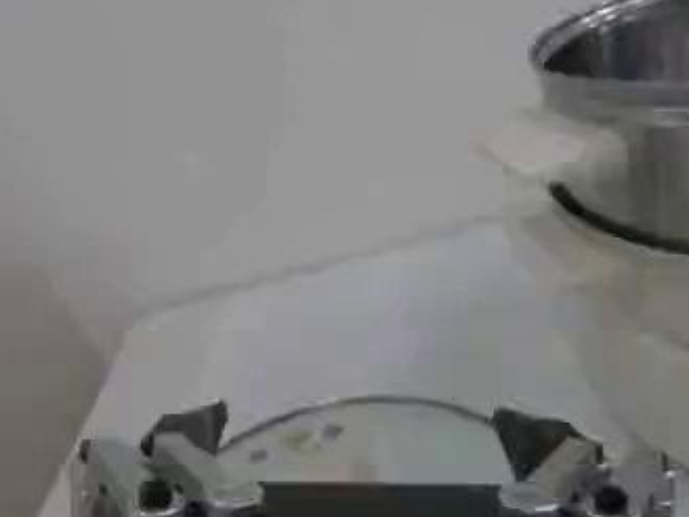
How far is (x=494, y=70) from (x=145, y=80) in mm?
337

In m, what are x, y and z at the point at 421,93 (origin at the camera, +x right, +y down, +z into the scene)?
(0.074, -0.160, 0.670)

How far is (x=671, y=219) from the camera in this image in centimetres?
29.4

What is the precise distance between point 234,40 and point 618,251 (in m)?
0.45

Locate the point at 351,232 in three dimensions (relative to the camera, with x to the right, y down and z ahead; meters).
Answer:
(0.008, -0.028, 0.735)

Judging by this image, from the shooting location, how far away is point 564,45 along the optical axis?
414mm

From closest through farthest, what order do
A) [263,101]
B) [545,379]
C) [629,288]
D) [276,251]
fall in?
1. [629,288]
2. [545,379]
3. [263,101]
4. [276,251]

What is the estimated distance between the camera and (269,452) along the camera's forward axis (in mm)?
494

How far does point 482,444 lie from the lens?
1.467ft

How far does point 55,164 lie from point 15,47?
12.0 cm

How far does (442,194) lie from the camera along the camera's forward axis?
2.351 ft

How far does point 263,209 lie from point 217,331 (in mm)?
136

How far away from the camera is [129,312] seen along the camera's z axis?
2.557 feet

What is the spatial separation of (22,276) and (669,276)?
2.220 ft

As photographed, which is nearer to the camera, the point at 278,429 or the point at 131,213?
the point at 278,429

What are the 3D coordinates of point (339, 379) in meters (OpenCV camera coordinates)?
(-0.004, 0.096, 0.556)

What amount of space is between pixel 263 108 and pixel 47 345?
15.22 inches

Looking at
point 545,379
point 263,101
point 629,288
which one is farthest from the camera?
point 263,101

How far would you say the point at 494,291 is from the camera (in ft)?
1.97

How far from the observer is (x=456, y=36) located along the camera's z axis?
2.121 ft

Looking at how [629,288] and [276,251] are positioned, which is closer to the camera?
[629,288]

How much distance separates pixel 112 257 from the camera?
752 millimetres

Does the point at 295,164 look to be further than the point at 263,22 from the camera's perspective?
Yes
